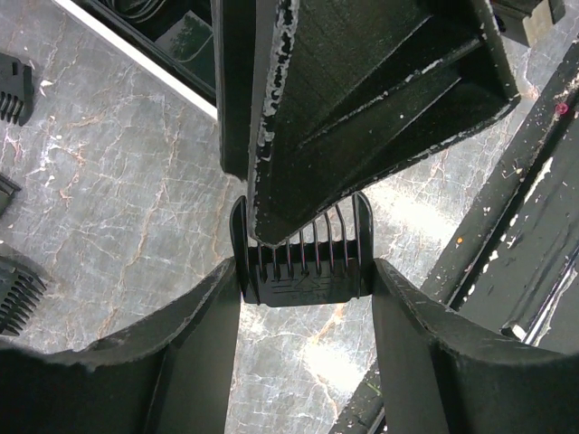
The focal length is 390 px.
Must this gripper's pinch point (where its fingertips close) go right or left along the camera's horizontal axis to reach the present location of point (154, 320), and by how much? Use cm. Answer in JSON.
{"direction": "left", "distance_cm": 3.7}

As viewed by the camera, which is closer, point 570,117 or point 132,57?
point 132,57

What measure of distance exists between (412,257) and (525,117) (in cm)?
15.1

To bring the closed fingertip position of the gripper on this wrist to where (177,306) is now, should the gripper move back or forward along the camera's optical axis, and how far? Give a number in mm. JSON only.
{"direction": "back", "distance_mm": 51}

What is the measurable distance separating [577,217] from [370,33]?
0.315 m

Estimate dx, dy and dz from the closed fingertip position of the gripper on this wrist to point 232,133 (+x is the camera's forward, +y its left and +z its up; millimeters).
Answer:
(-15, 26, 47)

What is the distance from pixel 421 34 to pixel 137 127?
26.8 cm

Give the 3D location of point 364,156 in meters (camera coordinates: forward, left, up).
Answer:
(0.106, -0.020, 0.016)

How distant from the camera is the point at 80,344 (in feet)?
1.002

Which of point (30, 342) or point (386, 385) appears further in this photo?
point (30, 342)

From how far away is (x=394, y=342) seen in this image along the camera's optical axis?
9.7 centimetres

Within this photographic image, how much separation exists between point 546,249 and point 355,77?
0.976ft

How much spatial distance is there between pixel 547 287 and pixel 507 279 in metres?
0.035

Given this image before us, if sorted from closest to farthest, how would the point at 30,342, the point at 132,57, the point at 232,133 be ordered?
the point at 232,133 → the point at 132,57 → the point at 30,342

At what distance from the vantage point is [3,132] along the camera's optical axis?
0.308 meters

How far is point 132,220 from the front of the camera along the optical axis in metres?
0.307

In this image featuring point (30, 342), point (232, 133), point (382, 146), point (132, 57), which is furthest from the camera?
point (30, 342)

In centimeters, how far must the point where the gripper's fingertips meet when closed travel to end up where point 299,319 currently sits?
16.9

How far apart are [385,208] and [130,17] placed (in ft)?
0.766

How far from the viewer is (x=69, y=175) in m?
0.308

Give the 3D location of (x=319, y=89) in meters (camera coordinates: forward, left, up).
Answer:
(0.089, -0.007, 0.029)

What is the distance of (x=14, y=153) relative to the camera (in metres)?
0.308

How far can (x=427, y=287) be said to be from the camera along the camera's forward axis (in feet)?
1.018

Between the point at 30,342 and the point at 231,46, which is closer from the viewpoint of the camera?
the point at 231,46

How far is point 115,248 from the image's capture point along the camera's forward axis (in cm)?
30.7

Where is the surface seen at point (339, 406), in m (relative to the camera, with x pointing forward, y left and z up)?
(0.306, -0.040, -0.150)

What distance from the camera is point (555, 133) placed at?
0.317m
